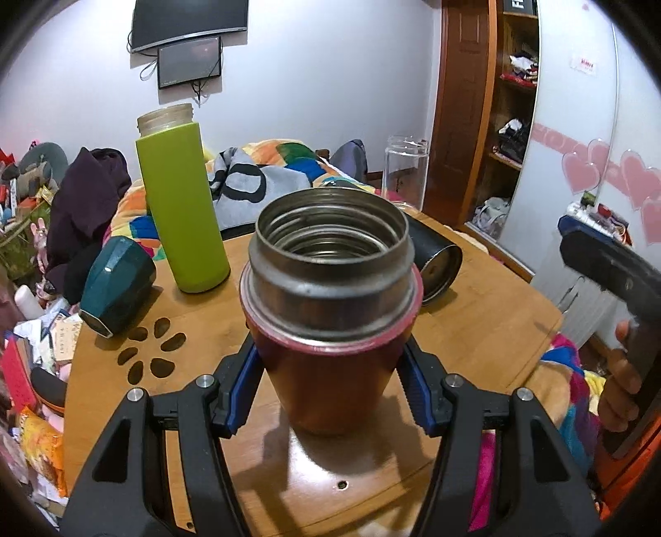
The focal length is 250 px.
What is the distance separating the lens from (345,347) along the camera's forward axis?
0.061 m

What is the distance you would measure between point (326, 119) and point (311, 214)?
76.21 inches

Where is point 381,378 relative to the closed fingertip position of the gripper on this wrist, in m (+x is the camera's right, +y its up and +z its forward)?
(0.018, -0.005, -0.047)

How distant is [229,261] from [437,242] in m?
0.226

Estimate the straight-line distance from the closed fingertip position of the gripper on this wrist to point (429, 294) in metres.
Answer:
0.137

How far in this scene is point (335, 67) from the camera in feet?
4.739

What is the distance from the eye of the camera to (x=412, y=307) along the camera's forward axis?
71 mm

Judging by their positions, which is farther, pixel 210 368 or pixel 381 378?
pixel 210 368

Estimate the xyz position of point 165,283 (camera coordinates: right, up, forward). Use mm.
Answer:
(-192, -20, 250)

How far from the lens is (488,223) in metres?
1.382

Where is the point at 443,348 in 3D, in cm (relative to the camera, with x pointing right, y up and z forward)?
(9.0, -6.5, 18.3)

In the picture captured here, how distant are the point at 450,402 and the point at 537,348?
0.627 feet

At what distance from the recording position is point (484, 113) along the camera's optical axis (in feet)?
3.443

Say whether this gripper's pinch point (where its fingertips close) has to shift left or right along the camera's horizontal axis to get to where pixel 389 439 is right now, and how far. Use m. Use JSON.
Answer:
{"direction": "right", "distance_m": 0.036}

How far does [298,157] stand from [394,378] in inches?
33.48

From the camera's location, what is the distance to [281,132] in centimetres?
160.6

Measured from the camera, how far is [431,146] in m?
2.242

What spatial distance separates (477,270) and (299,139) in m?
1.766

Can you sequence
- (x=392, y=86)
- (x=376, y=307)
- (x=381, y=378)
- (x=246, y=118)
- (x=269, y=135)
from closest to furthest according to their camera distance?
(x=376, y=307) → (x=381, y=378) → (x=246, y=118) → (x=269, y=135) → (x=392, y=86)

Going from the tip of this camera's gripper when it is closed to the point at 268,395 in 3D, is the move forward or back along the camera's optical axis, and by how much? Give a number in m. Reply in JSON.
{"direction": "forward", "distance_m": 0.024}

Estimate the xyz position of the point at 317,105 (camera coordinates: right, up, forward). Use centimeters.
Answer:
(-9.8, 117.6, 159.3)

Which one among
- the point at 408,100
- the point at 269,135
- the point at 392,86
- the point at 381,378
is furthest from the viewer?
the point at 408,100

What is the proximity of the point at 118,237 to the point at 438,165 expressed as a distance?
2634 mm

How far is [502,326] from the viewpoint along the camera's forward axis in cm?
19.8

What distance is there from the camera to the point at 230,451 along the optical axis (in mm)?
118

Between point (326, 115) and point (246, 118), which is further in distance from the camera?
point (326, 115)

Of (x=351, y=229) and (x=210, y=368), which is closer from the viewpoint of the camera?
(x=351, y=229)
